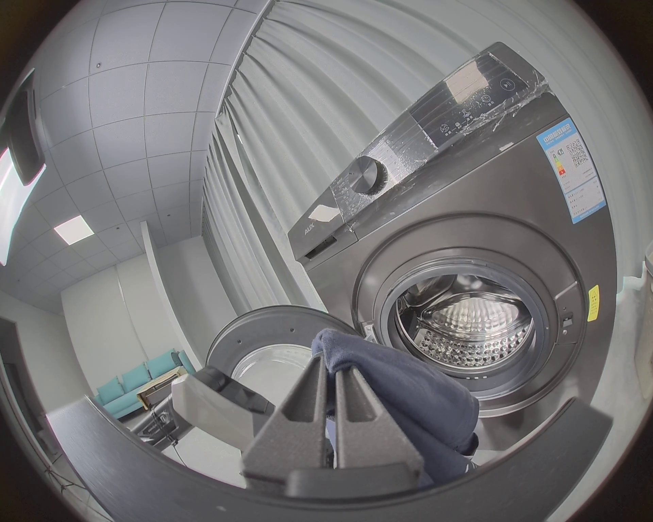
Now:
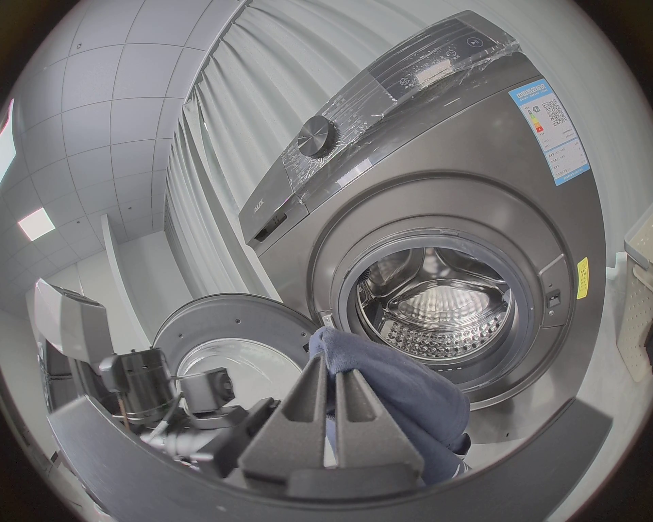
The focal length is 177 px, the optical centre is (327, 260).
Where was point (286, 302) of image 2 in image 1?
[333, 313]
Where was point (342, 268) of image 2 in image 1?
[385, 287]
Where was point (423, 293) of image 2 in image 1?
[456, 304]
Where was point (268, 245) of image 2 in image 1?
[317, 263]
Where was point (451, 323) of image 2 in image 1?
[482, 333]
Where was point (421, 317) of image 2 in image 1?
[454, 326]
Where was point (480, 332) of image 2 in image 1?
[508, 343]
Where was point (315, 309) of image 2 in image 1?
[358, 319]
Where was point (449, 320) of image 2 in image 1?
[480, 330]
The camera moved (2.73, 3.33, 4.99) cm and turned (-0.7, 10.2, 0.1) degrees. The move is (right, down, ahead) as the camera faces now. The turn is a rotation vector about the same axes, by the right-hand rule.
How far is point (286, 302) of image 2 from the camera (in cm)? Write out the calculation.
In image 1: (333, 313)
Lens distortion: small
With the camera's turn undone = (333, 313) rotated by (0.7, -10.2, -0.1) degrees = (301, 311)
Disparity in x = 301 - 286 = 15 px
Pixels from centre = 301 - 327 = -26 px
Depth = (focal length * move right - pixels from centre * move ahead) / disparity = (177 * 2.73 - (-26) * 4.99) / 15 = (483.21 - (-129.74)) / 15 = 612.95 / 15 = 40.9 cm
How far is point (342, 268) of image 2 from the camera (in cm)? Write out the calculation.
In image 1: (385, 287)
Lens distortion: small
With the camera's turn undone = (385, 287) rotated by (0.7, -10.2, -0.1) degrees = (352, 284)
Disparity in y = 284 - 268 = 16 px
Pixels from centre = 284 - 260 = 24 px
Depth = (focal length * move down - pixels from centre * move ahead) / disparity = (177 * 3.33 - 24 * 4.99) / 16 = (589.41 - 119.76) / 16 = 469.65 / 16 = 29.4 cm
